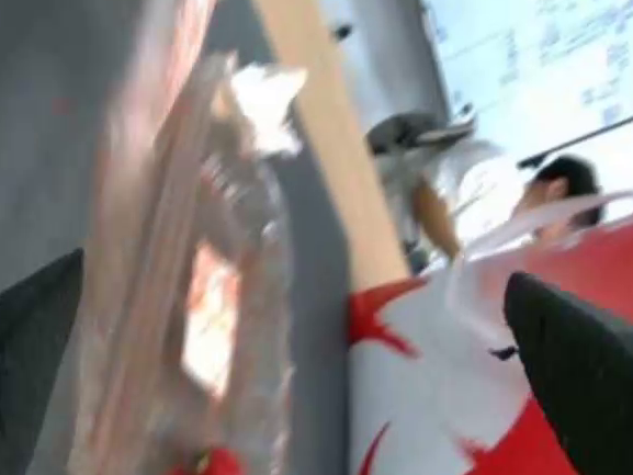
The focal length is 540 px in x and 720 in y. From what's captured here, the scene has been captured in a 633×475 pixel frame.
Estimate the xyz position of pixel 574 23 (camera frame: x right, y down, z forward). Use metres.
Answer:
(1.285, -0.804, 2.939)

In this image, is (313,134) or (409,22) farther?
(409,22)

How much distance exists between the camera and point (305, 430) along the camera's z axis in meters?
0.364

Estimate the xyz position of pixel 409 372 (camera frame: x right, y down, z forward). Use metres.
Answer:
(0.071, 0.080, 0.426)

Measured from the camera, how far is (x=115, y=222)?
0.193 metres

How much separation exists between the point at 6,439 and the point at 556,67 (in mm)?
3324

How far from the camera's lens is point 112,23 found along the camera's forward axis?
0.252 m

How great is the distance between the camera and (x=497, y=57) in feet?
10.556

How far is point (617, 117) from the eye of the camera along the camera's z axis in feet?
10.339

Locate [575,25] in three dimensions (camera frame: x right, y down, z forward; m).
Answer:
(1.290, -0.796, 2.938)

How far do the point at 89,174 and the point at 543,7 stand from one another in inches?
120.75

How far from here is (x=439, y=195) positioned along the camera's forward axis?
2123 millimetres

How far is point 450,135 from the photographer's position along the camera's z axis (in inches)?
90.97

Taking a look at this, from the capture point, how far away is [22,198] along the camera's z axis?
17.8cm

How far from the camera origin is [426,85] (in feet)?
11.453

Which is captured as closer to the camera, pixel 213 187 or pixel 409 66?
pixel 213 187

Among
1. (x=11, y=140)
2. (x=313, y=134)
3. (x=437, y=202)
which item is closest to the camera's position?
(x=11, y=140)

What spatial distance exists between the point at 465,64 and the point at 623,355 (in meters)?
3.330

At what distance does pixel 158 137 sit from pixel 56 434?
4.14 inches

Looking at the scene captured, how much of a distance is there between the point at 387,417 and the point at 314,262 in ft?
0.381

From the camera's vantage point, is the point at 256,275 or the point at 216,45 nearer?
the point at 256,275

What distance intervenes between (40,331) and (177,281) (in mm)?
139

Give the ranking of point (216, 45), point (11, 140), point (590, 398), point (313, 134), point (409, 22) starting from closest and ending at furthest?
point (590, 398) < point (11, 140) < point (216, 45) < point (313, 134) < point (409, 22)
